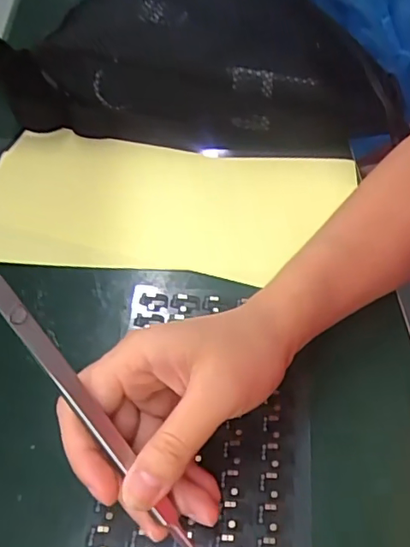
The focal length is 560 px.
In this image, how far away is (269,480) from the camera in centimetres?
28.1

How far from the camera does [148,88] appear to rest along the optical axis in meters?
0.442

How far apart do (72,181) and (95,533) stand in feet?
0.849

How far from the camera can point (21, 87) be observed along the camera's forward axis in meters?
0.468

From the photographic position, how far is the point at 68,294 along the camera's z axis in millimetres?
365

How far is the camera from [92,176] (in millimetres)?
430

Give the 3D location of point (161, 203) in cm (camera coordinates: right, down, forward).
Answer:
(-3.3, -5.4, 43.5)

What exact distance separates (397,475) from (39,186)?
0.318 m

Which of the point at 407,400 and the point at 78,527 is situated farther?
the point at 407,400

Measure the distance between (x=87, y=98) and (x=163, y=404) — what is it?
278mm

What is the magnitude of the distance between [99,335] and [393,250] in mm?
183

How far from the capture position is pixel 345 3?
2.580 feet

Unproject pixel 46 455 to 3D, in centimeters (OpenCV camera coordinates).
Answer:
(-8.2, 9.5, 29.4)

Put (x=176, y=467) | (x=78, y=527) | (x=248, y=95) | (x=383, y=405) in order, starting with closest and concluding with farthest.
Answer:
(x=176, y=467)
(x=78, y=527)
(x=383, y=405)
(x=248, y=95)

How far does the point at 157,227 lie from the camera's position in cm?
43.8

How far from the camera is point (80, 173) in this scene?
435mm

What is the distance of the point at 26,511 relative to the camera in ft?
0.915

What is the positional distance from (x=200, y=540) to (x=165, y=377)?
0.084 metres

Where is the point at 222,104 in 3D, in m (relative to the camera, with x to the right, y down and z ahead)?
(0.014, -0.129, 0.431)

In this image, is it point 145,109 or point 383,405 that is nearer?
point 383,405

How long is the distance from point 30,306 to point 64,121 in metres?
0.178

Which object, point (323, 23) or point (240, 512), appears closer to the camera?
point (240, 512)

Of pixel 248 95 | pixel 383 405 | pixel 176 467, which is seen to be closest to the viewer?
pixel 176 467
